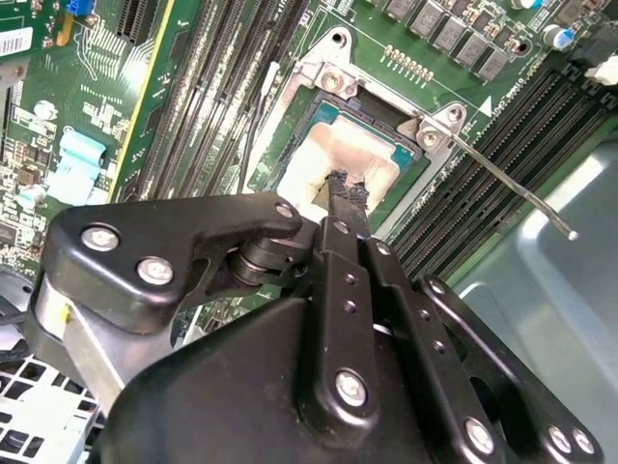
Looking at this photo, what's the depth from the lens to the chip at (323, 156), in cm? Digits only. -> 15.9
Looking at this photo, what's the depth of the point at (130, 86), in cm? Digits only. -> 15.3
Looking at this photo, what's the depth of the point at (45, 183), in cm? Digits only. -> 17.8
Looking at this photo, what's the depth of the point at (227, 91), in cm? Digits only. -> 15.1
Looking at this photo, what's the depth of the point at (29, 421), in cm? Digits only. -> 21.9
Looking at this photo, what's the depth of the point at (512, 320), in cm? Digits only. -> 16.8
